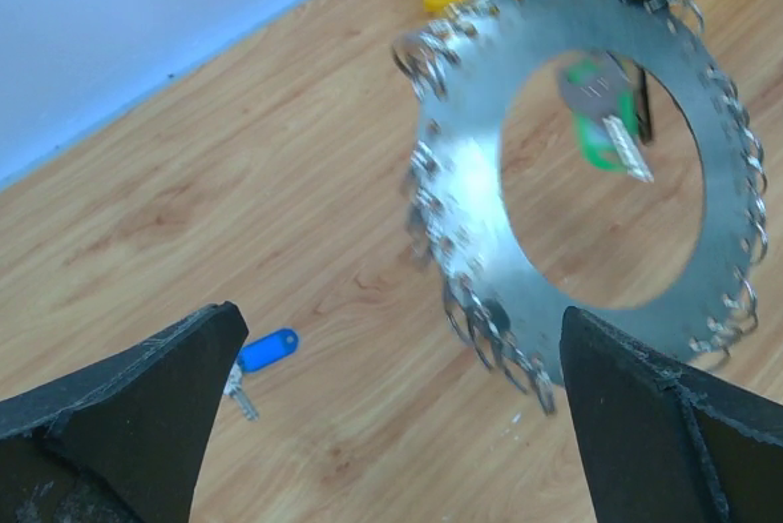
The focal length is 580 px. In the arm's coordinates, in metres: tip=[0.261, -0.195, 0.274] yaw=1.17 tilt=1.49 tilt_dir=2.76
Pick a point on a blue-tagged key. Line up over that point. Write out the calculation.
Blue-tagged key: at (277, 346)
Where the gripper would land: (448, 509)
Error right in the image ≈ -0.125 m
Error up in the image ≈ 0.114 m
Image right, in the arm's axes = (cos(yaw), sin(yaw)) = (cos(1.17), sin(1.17)) = (0.390, 0.921)
Image up, in the arm's axes = (-sin(yaw), cos(yaw)) = (-0.921, 0.390)
Move = error right × image right + error up × image up = -0.125 × (0.390, 0.921) + 0.114 × (-0.921, 0.390) = (-0.154, -0.071) m
Goal = tip + move = (0.261, -0.195) + (-0.154, -0.071) = (0.107, -0.266) m
Length of the move = √((-0.154)² + (-0.071)²) = 0.170 m
Already lined up (within 0.02 m)? 0.170 ≥ 0.02, so no
